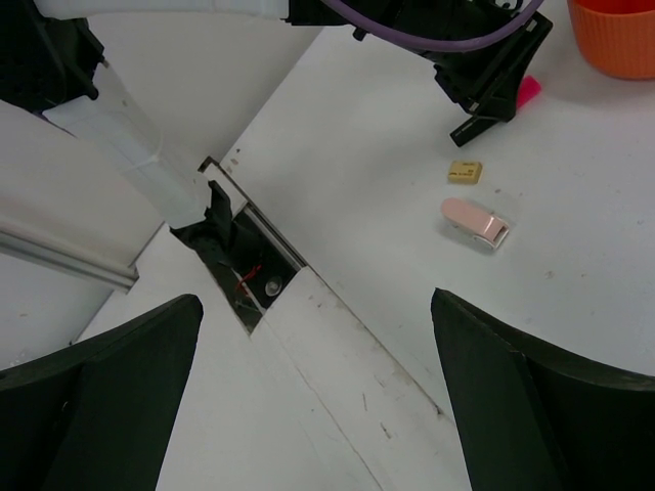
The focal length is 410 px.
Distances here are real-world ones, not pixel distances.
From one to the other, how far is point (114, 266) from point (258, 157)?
14.85 inches

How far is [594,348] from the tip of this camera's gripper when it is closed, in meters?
0.29

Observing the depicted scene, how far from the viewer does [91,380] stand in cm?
8.2

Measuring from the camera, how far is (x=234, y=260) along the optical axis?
22.95 inches

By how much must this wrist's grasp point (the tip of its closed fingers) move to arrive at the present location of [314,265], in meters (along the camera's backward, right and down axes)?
(-0.400, -0.015, 0.004)

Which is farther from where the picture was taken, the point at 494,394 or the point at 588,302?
the point at 588,302

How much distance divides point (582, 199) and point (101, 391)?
413mm

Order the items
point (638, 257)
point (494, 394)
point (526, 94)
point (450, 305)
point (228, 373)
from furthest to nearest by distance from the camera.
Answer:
point (228, 373) → point (526, 94) → point (638, 257) → point (450, 305) → point (494, 394)

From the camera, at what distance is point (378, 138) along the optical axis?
569mm

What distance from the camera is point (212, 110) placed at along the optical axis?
31.11 inches

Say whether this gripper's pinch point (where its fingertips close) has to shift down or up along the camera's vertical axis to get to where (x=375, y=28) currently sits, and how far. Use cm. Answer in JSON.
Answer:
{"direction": "up", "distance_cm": 18.8}

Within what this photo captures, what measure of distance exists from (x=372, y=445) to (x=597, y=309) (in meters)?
0.24

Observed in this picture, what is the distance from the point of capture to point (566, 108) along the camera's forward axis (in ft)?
1.37

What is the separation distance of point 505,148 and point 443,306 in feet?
1.21

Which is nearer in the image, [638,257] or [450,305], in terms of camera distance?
[450,305]

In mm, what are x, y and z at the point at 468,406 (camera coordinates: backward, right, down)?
(-111, 38, 44)

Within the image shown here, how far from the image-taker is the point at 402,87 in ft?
1.90

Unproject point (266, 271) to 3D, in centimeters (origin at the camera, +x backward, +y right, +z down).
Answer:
(-59.9, -9.3, 3.4)

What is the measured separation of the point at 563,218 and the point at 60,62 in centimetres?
44.7

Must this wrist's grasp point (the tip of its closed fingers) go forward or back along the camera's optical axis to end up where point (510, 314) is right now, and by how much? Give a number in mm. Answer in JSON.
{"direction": "forward", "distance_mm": 226}

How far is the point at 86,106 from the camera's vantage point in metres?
0.35

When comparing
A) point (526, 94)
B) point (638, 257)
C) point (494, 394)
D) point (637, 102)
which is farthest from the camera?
point (526, 94)

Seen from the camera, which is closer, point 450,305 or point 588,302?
point 450,305

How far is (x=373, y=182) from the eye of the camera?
1.779 ft

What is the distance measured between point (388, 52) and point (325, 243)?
32.4 cm

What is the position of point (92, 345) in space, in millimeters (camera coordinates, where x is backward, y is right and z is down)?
(-94, -56, 23)

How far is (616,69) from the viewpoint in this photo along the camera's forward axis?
37.3cm
